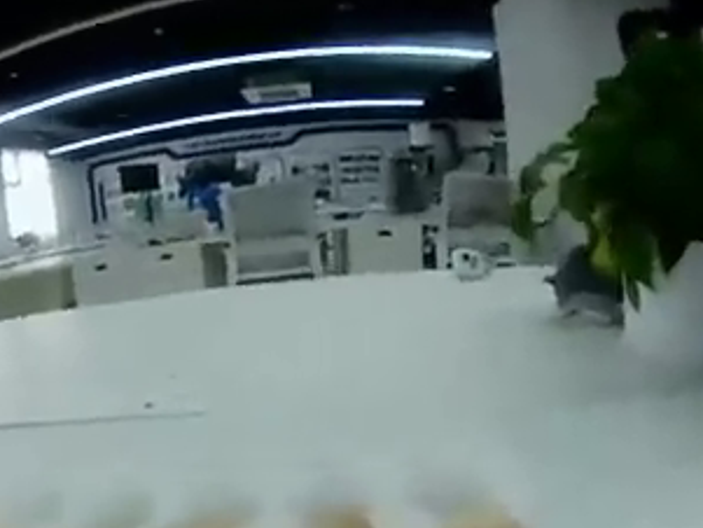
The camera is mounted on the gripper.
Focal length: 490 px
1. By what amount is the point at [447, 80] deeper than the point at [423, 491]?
5.89 metres
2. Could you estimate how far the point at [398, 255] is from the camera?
2.61 metres
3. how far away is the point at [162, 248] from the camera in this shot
2.46 metres
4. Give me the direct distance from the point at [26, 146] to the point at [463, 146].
5.94 metres
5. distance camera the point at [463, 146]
6.48 metres
